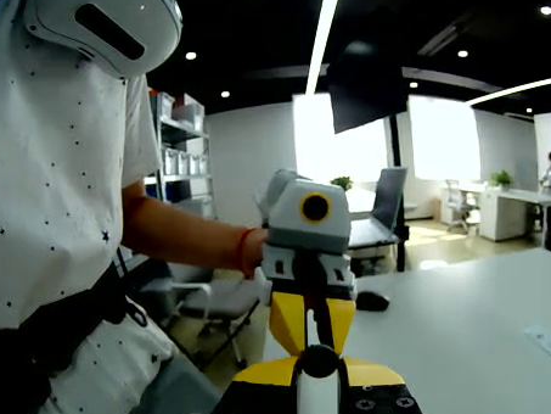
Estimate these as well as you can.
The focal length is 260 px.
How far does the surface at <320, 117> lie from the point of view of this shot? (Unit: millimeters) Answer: About 4230 millimeters.
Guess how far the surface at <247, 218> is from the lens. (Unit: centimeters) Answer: About 446.6 centimeters.
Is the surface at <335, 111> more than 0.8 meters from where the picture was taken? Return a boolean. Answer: True
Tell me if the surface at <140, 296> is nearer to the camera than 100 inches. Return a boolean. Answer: True
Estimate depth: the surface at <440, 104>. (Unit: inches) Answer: About 159.7 inches.
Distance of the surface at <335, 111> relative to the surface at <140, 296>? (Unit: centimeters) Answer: About 185.3 centimeters.
